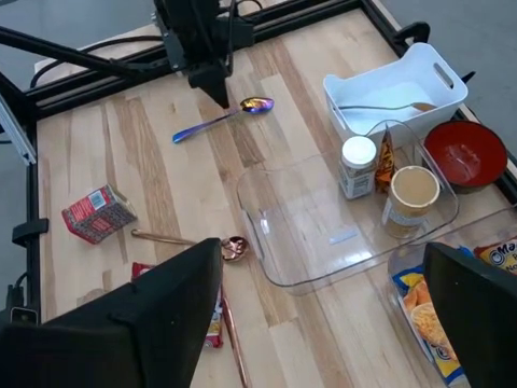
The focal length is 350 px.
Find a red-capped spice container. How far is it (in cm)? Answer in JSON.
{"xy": [101, 211], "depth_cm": 52.5}
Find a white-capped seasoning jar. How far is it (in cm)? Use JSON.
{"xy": [360, 151], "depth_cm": 46.8}
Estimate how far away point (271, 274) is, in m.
0.516
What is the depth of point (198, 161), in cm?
62.5
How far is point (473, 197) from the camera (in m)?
0.539
